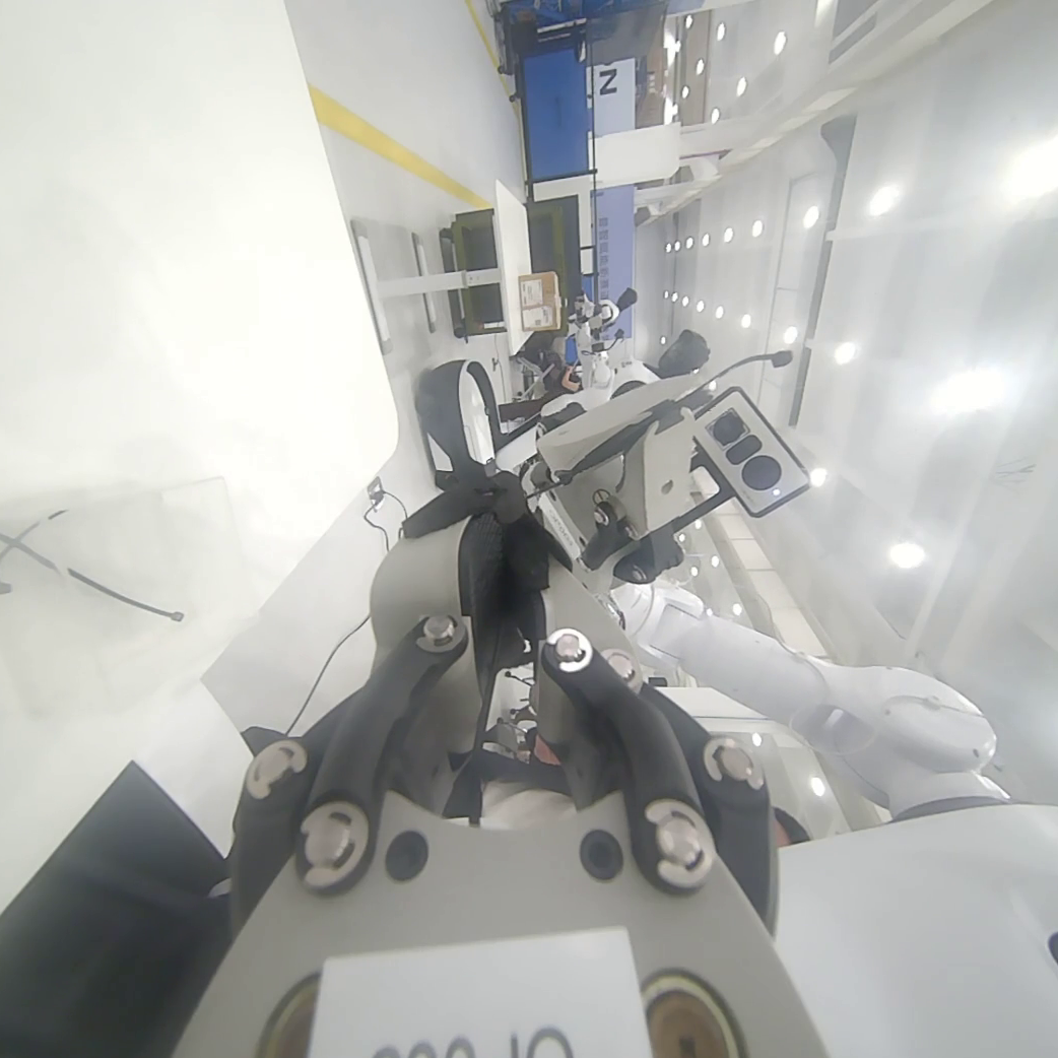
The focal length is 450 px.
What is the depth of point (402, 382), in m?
2.150
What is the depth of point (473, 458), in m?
2.281
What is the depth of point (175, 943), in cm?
51.5
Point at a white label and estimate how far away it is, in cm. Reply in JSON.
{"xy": [556, 1003], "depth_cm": 4.7}
